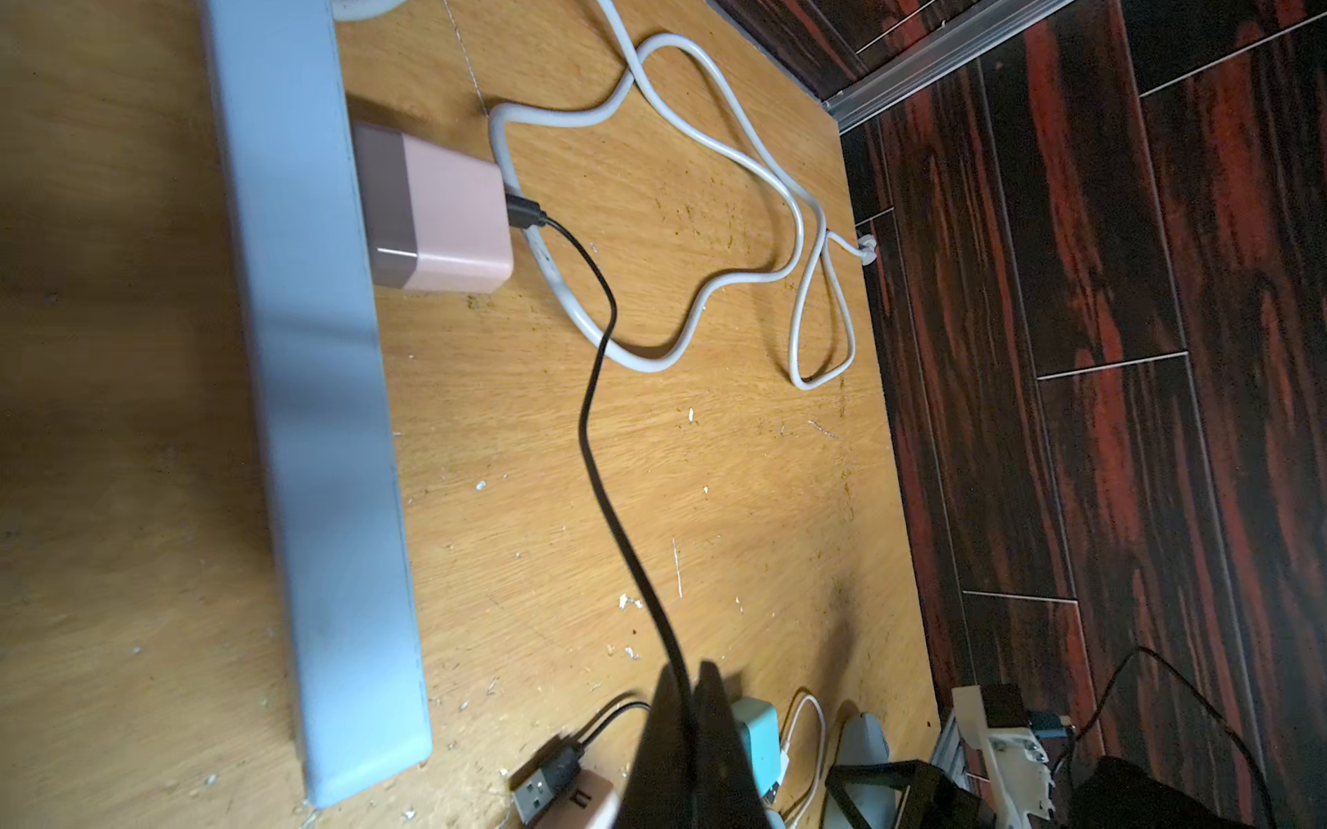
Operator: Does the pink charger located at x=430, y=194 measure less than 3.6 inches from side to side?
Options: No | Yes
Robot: Yes
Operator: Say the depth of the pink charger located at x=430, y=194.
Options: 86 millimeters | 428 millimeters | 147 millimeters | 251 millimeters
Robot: 147 millimeters
